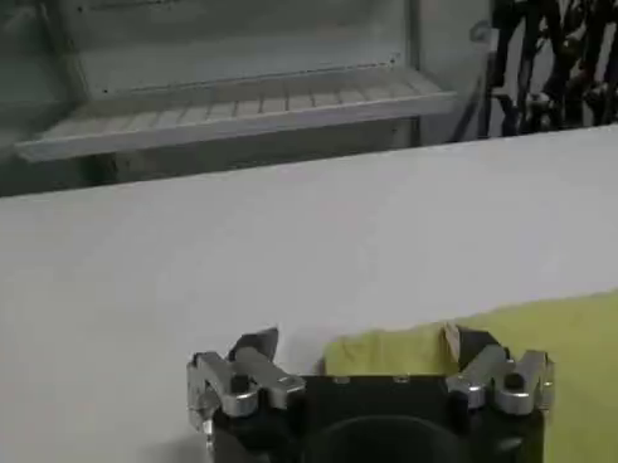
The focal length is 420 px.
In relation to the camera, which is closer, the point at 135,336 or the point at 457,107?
the point at 135,336

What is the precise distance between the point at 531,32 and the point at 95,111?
1048 mm

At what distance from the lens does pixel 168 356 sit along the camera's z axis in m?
0.231

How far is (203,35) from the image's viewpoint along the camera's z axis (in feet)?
3.666

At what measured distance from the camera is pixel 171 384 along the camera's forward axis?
0.703ft

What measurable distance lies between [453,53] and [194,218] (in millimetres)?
743

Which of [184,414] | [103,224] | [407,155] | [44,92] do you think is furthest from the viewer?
[44,92]

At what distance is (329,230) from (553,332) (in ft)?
0.565

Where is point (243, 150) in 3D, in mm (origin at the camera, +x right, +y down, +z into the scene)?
(-189, -236, 1233)

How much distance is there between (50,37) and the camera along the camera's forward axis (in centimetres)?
107.2

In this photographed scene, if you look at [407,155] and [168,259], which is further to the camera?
[407,155]

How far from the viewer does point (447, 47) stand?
2.915 ft

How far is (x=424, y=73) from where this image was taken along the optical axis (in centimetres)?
102.2

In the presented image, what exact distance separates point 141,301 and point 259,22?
1.030 meters

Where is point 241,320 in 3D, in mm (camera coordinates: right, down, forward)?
(-40, 53, 250)

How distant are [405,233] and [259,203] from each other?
5.54 inches

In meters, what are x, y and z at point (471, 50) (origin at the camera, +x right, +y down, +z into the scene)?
(0.316, -0.351, 0.788)

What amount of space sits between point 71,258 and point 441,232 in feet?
0.937

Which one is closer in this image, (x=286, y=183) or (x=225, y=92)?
(x=286, y=183)

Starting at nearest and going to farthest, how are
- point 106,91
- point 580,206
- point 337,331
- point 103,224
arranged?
point 337,331
point 580,206
point 103,224
point 106,91

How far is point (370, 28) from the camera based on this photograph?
114.4cm

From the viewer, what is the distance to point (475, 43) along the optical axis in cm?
77.4

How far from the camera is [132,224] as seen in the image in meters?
0.373
